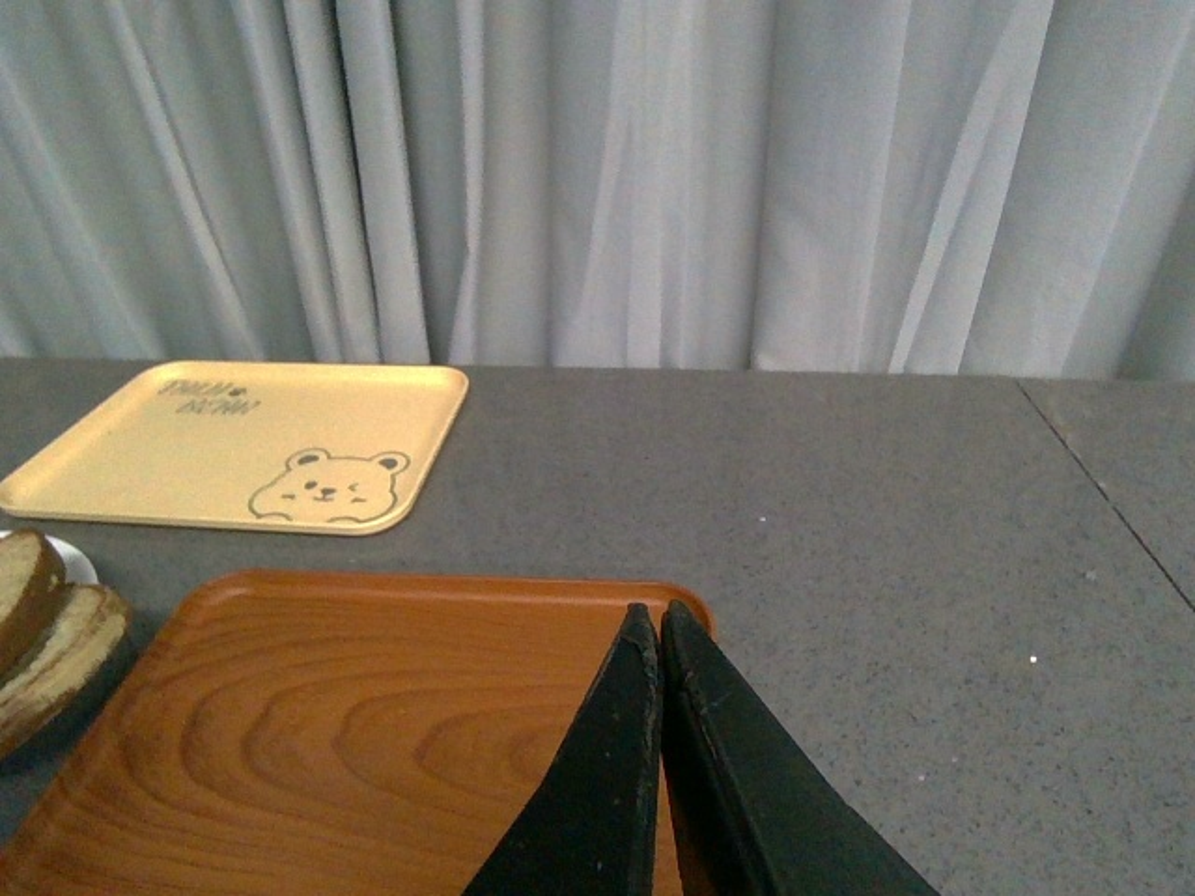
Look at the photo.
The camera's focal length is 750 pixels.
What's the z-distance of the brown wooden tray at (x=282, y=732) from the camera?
~368 millimeters
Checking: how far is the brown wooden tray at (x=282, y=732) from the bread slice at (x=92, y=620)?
~105 millimeters
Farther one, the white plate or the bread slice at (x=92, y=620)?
The white plate
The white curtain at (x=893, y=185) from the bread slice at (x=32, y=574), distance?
~597 millimeters
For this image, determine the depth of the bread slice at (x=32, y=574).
~354 millimeters
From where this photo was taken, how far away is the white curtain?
~559 millimeters
